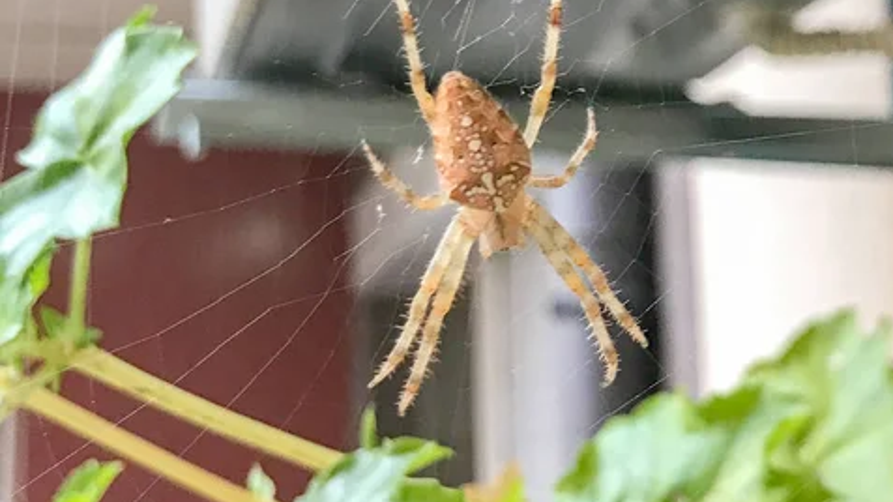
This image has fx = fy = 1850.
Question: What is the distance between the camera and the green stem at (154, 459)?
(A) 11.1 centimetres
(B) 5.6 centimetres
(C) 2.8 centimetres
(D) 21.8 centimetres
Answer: D

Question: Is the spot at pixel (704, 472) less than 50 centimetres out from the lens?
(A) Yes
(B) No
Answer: A

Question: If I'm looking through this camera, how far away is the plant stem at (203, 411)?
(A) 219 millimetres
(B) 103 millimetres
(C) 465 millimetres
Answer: A

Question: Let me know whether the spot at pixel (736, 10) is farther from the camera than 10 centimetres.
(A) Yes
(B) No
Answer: A

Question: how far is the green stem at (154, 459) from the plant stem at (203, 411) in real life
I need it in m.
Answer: 0.008 metres

